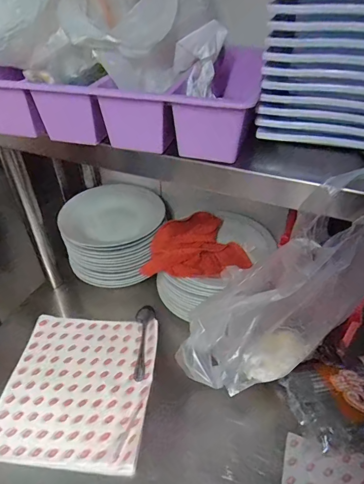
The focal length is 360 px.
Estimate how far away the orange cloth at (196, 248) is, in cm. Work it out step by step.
Edges: (142, 266), (252, 264)
Actual size across the line of sight ≈ 20.9 cm
Size in the image = √((252 - 142)² + (266 - 264)²) = 110 px
Distance from the camera = focal length · actual size / size in the image = 360 · 20.9 / 110 = 68.4 cm
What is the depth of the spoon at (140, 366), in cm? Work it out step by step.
Edges: (145, 305), (142, 380)
Actual size across the line of sight ≈ 14.8 cm
Size in the image = √((145 - 142)² + (380 - 305)²) = 75 px
Distance from the camera = focal length · actual size / size in the image = 360 · 14.8 / 75 = 71.0 cm
